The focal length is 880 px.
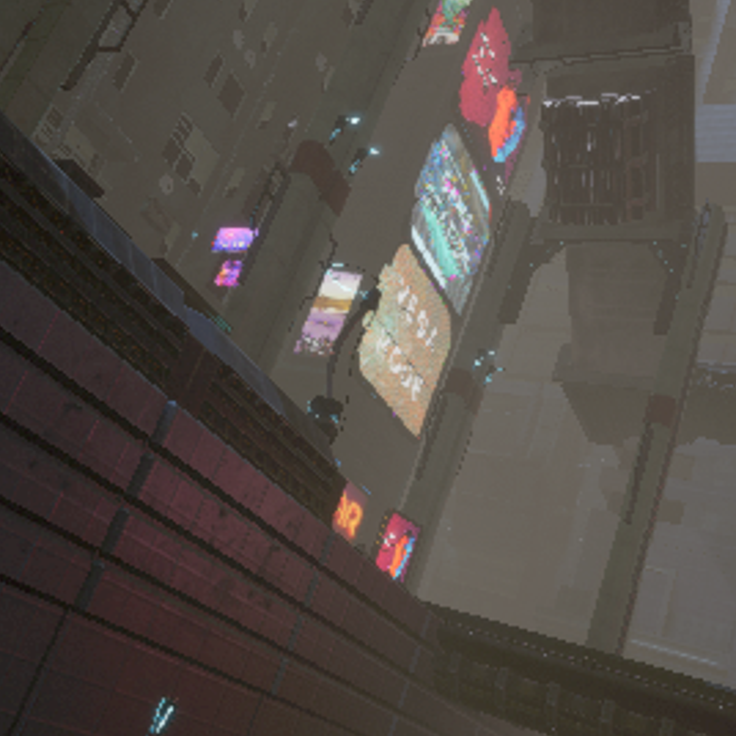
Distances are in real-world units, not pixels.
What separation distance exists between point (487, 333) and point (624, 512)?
937 cm

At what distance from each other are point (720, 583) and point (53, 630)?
143 feet

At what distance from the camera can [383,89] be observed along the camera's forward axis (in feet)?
88.4

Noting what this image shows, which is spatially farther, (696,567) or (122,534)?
(696,567)

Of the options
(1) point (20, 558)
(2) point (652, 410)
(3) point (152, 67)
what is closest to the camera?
(1) point (20, 558)

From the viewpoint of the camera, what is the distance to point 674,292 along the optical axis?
3336cm

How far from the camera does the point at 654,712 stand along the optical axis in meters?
21.2

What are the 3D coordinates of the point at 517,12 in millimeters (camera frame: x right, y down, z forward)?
(7832, -19076, 49090)

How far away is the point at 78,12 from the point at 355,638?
14545mm

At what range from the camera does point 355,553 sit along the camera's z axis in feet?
64.4

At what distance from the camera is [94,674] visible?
44.0 ft

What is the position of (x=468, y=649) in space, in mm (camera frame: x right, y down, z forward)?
(2587, 7522, 23413)

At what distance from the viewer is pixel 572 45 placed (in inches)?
1258

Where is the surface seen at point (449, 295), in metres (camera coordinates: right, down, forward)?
(3.91, -3.61, 45.11)

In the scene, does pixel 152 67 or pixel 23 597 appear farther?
pixel 152 67

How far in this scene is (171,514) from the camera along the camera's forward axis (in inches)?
563

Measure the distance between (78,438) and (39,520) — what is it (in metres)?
1.29

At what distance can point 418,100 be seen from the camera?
142ft

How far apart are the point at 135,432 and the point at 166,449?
72cm

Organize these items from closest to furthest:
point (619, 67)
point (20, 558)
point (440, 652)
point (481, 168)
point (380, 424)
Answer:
point (20, 558) < point (440, 652) < point (619, 67) < point (380, 424) < point (481, 168)

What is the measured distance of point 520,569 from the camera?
6224 cm

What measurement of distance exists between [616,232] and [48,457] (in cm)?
2773

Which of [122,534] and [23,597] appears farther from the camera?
[122,534]
